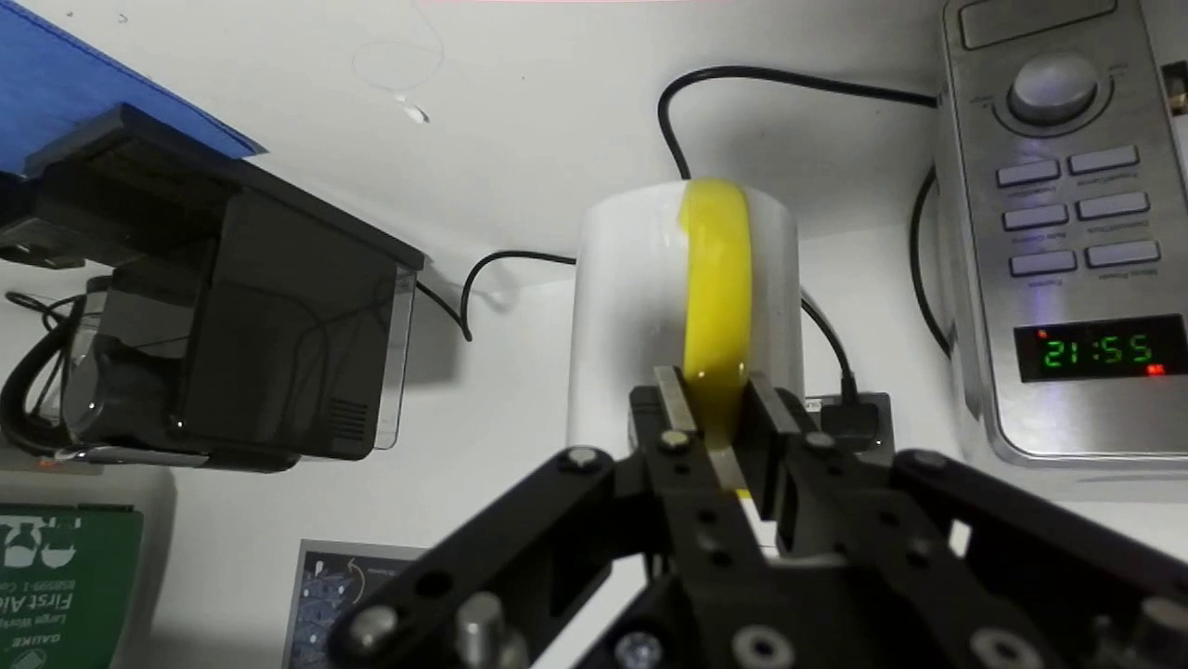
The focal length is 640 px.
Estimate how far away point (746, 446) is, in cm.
15.7
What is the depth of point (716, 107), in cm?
45.2
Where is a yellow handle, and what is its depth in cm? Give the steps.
Pixel: (716, 290)
Opposite edges: (714, 179), (719, 445)
Apparent size = √((719 - 714)² + (445 - 179)²) = 266 px
Actual size ≈ 7.2 cm
Depth = focal length × actual size / apparent size = 640 × 7.2 / 266 = 17.3 cm
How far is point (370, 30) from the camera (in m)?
0.40
